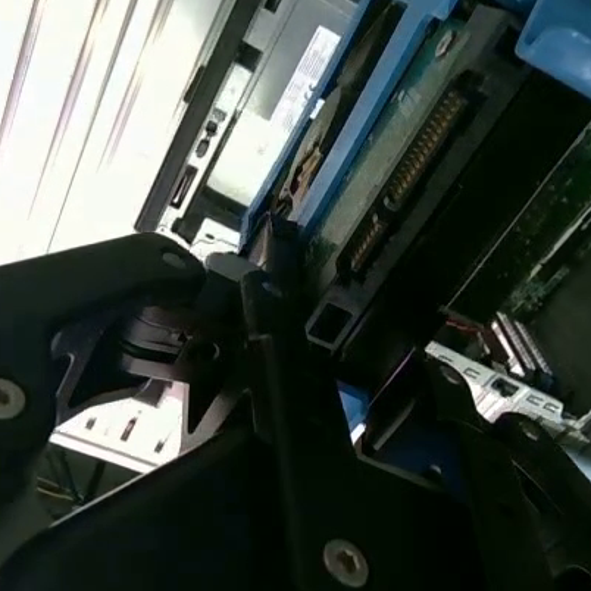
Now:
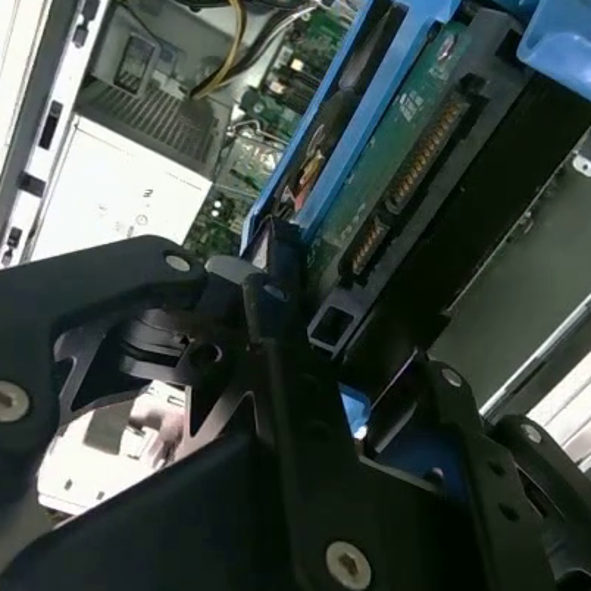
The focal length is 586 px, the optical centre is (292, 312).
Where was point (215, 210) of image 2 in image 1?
hidden
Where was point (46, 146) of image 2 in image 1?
[273, 8]
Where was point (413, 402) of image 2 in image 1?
on the gripper
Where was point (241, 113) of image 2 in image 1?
hidden
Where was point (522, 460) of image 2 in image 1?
on the gripper
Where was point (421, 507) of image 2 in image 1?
on the gripper
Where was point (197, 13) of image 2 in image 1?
out of view
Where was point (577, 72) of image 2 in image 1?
moved
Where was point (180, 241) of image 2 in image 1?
hidden
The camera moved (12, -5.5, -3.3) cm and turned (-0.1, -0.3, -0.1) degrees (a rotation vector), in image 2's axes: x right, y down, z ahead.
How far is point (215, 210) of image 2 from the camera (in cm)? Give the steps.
Same point in image 1: hidden, so can't triangulate
Depth by eye ≈ 47.4 cm
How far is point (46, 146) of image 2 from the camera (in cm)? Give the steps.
Same point in image 1: (273, 8)
Lens distortion: small
Without the rotation = (273, 8) rotated by (0.1, 0.3, 0.1) degrees = (277, 7)
Parallax in x = 277 - 46 = 231 px
Pixels from centre = 277 - 292 = -15 px
Depth = (focal length * move right - pixels from centre * move ahead) / parallax = (586 * 12 - (-15) * (-3.3)) / 231 = (7032 - 49.5) / 231 = 6982.5 / 231 = 30.2 cm
